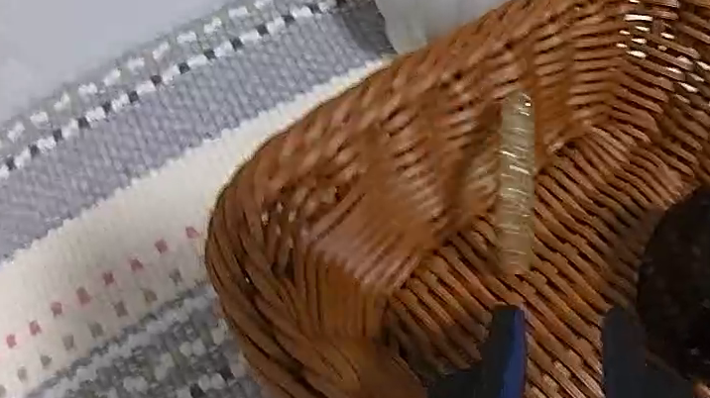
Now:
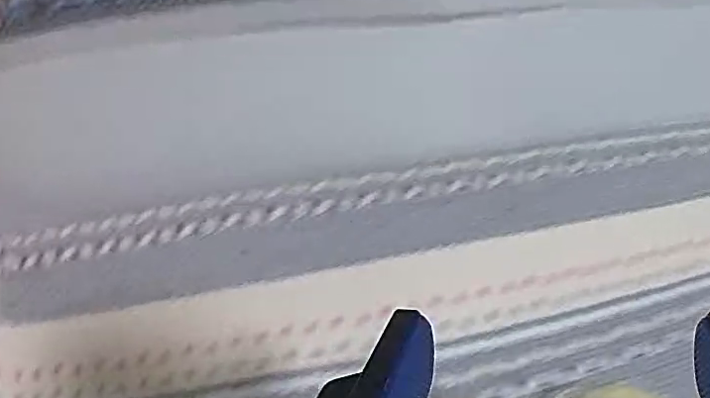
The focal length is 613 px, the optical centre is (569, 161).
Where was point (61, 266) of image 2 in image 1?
out of view
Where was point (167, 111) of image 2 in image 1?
out of view
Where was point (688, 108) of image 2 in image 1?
[99, 40]
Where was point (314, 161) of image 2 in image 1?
out of view
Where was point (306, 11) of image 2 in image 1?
out of view
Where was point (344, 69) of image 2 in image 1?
out of view
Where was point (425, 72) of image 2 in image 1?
out of view
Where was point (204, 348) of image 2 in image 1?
out of view
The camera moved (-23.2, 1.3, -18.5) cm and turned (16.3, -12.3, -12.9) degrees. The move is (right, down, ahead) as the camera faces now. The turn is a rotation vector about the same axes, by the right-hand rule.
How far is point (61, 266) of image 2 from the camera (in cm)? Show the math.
Match in image 1: out of view, so can't triangulate
Depth ≈ 24.1 cm
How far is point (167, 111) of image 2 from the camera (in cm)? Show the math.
Match in image 1: out of view, so can't triangulate
Depth ≈ 26.8 cm
